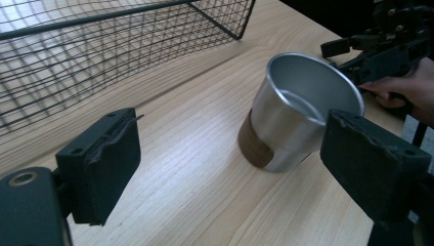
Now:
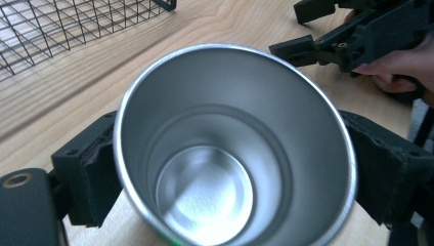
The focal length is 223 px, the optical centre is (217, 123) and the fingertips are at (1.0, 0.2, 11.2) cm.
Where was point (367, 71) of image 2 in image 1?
[372, 87]
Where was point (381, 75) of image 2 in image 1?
[381, 93]
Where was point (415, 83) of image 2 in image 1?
[404, 100]
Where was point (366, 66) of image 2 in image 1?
[371, 84]
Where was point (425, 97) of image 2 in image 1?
[413, 114]
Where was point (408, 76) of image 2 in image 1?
[399, 94]
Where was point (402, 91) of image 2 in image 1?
[396, 107]
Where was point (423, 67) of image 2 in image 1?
[408, 87]
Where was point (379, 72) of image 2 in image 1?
[379, 89]
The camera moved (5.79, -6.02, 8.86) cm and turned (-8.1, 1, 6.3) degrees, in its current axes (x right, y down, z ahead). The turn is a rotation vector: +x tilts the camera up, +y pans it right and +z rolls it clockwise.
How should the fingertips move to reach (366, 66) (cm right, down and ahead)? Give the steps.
In image 1: (371, 84)
Lens distortion: small
With the camera's turn undone = (371, 84) rotated by (8.1, -1, -6.3) degrees = (364, 34)
Parallax in y = 34 - 66 = -32 px
Pixels from centre = 34 - 123 = -89 px
Depth = (focal length * move down - pixels from centre * move ahead) / parallax = (223 * (-6.02) - (-89) * 8.86) / (-32) = (-1342.46 - (-788.54)) / (-32) = -553.92 / (-32) = 17.3 cm
Right of the camera: about 11.8 cm
Down from the camera: about -4.5 cm
Offset = (right, down, depth) - fingertips = (11.8, -4.5, 17.3) - (1.0, 0.2, 11.2) = (10.8, -4.7, 6.1) cm
Between the fingers? no
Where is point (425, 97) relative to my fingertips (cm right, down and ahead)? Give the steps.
In image 1: (413, 114)
Lens distortion: small
With the camera's turn undone = (413, 114) rotated by (8.1, -1, -6.3) degrees = (407, 61)
Parallax in y = 61 - 97 = -36 px
Pixels from centre = 61 - 123 = -62 px
Depth = (focal length * move down - pixels from centre * move ahead) / parallax = (223 * (-6.02) - (-62) * 8.86) / (-36) = (-1342.46 - (-549.32)) / (-36) = -793.14 / (-36) = 22.0 cm
Right of the camera: about 20.8 cm
Down from the camera: about -2.5 cm
Offset = (right, down, depth) - fingertips = (20.8, -2.5, 22.0) - (1.0, 0.2, 11.2) = (19.8, -2.7, 10.8) cm
Between the fingers? no
